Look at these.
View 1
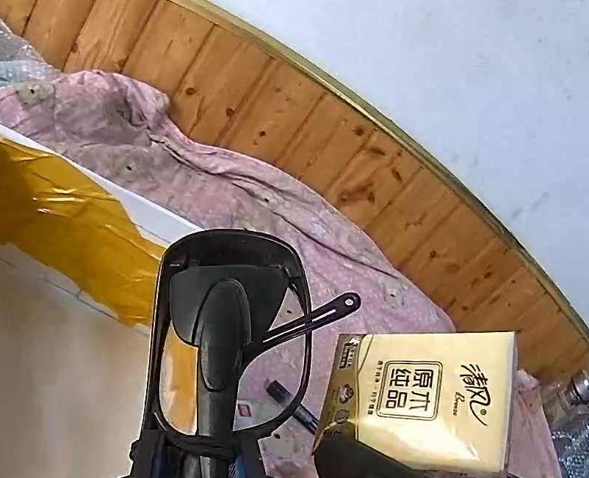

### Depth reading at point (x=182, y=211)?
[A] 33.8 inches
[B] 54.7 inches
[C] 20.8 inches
[C]

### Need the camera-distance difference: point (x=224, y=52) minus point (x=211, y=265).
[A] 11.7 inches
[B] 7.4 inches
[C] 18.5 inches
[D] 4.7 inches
[C]

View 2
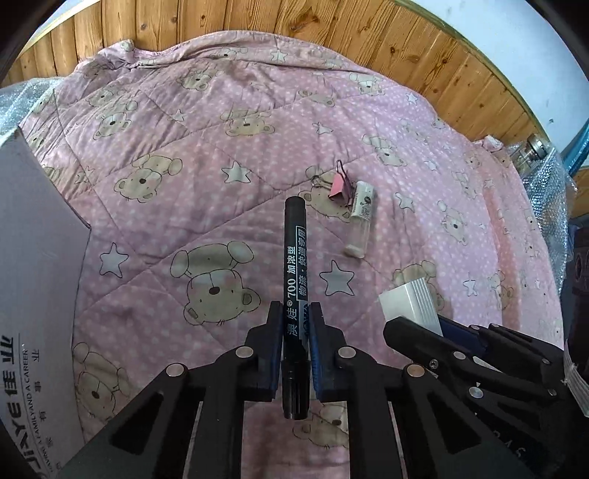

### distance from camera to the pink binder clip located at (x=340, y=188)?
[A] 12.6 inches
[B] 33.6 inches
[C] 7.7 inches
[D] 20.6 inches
[C]

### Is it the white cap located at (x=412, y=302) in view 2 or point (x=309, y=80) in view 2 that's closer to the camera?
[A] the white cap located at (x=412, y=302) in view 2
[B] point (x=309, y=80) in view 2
[A]

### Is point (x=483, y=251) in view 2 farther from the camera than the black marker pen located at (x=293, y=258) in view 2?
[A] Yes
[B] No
[A]

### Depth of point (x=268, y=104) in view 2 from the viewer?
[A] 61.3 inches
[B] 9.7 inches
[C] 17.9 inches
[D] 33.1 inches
[B]

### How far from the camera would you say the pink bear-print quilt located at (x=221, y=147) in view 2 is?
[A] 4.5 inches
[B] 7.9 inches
[B]

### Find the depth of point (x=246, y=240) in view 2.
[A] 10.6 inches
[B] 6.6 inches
[B]

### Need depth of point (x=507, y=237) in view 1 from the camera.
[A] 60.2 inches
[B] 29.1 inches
[B]

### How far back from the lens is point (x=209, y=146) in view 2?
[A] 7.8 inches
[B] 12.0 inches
[A]

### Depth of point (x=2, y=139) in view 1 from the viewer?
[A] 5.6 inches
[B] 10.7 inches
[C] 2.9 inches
[B]

